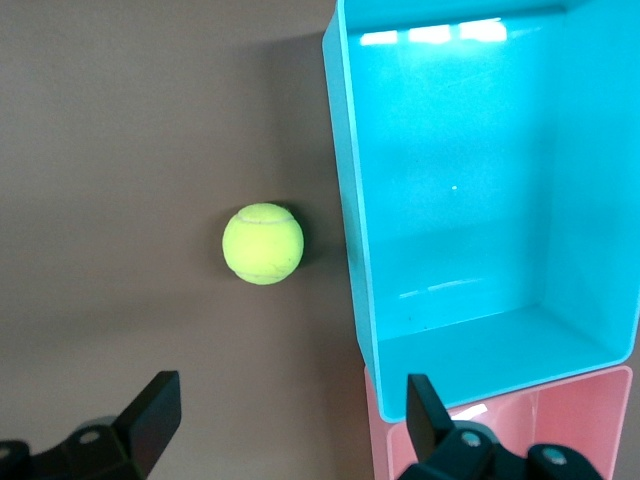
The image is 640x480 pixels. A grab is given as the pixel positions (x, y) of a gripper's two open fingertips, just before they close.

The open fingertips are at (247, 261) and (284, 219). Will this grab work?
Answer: No

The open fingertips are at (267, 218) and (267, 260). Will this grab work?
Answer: No

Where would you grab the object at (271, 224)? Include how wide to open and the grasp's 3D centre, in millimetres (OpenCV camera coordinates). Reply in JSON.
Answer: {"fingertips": [[236, 277], [295, 202]], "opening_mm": 81, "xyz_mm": [-47, -1, 324]}

